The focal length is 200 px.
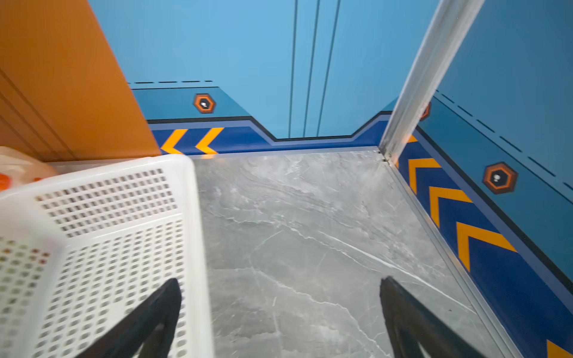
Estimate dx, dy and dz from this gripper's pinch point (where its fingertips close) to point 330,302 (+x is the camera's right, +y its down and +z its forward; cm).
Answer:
(7.1, 11.9, 18.5)

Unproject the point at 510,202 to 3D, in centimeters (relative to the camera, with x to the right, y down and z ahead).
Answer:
(33.6, 4.0, 29.2)

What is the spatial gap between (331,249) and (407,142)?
33.2 cm

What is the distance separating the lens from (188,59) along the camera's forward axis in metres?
0.37

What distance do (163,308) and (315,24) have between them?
1.370ft

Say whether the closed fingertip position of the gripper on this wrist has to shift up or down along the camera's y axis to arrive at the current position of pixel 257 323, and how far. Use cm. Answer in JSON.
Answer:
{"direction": "down", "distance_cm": 13.6}

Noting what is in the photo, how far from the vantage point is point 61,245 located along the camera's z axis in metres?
0.33

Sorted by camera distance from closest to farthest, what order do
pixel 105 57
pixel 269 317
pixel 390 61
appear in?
pixel 269 317
pixel 105 57
pixel 390 61

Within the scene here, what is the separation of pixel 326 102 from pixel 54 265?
21.83 inches

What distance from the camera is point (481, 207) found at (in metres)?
0.33

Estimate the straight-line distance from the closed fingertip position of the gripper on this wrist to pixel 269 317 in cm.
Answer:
21.9

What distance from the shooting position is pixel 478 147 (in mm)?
331

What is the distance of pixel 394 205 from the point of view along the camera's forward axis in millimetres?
388

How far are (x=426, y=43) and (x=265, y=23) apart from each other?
0.31 metres

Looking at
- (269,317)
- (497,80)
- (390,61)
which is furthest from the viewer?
(390,61)

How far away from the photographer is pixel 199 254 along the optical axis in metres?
0.22

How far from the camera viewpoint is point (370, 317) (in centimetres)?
26.8

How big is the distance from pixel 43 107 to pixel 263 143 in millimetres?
450

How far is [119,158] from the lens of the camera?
0.51 meters

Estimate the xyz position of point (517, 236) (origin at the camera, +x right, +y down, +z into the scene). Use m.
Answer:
(0.337, 0.084, 0.285)

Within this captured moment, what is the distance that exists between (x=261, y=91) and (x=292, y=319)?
15.06 inches

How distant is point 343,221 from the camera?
363 mm

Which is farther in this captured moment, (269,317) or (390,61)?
(390,61)

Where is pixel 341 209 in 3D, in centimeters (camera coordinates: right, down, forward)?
(11.6, 6.5, 37.9)

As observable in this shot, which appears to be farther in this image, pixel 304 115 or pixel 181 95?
pixel 304 115

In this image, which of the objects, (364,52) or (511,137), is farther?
(364,52)

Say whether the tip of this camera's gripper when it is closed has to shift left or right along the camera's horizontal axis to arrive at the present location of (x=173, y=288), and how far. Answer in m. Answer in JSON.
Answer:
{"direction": "left", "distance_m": 0.046}
